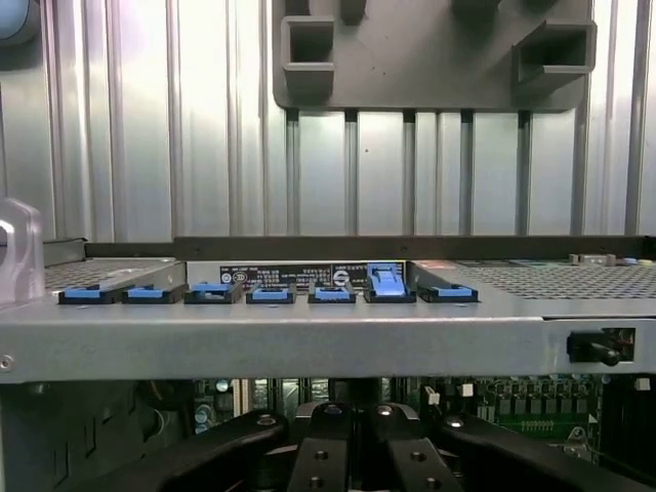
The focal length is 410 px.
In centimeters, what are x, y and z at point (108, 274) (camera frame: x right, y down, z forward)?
(-10.6, 1.1, 19.5)

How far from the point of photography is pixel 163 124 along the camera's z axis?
0.877ft

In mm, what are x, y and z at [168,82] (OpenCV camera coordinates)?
(-105, -112, 265)

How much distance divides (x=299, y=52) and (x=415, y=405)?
9.25 inches

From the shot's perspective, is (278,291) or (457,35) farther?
(457,35)

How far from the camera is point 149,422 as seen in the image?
8.48 inches

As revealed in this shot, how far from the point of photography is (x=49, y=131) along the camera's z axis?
26.5cm

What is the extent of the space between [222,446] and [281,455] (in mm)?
15

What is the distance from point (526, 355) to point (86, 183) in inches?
10.92

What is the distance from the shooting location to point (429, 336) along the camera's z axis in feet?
0.36

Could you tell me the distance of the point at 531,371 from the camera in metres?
0.11

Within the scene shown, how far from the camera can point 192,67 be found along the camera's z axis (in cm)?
26.5

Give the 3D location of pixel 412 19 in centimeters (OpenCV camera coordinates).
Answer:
(5.6, -15.1, 26.2)

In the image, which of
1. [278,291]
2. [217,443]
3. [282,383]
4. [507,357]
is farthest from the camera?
[282,383]

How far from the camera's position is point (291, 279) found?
0.857 feet

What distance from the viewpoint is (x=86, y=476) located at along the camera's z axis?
159 mm

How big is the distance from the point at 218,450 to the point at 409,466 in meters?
0.04

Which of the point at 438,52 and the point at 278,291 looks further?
the point at 438,52

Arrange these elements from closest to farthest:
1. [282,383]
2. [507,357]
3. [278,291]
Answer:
[507,357], [278,291], [282,383]

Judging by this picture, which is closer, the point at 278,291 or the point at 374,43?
the point at 278,291

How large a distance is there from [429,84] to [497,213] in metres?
0.10

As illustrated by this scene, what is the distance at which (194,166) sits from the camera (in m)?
0.27

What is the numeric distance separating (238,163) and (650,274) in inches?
9.57
